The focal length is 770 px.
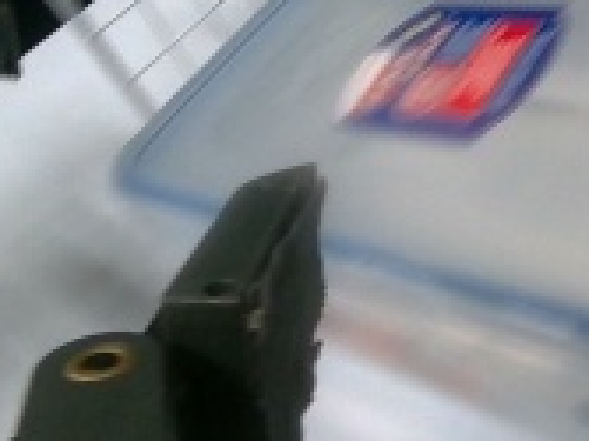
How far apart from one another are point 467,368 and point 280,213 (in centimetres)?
15.5

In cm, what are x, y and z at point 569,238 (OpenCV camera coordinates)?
(8.2, 0.5, 21.9)

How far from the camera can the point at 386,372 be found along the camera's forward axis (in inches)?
9.46

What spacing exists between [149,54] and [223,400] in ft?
1.392

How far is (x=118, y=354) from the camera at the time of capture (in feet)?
0.234

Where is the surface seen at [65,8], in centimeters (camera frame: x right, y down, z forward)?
(-9.2, -8.7, 32.8)

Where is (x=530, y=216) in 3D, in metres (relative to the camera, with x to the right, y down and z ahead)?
(0.073, -0.001, 0.229)

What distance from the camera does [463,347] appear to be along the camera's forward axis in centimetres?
23.3

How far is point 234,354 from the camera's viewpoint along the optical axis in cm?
7.2

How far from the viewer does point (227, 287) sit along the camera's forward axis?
0.074 metres

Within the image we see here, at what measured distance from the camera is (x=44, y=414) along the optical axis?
2.54 inches

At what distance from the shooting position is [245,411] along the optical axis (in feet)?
0.244

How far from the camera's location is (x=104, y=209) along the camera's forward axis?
377 millimetres

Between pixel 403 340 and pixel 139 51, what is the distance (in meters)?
0.308

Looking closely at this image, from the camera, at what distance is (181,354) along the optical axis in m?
0.074

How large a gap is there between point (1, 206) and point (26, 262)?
0.062m
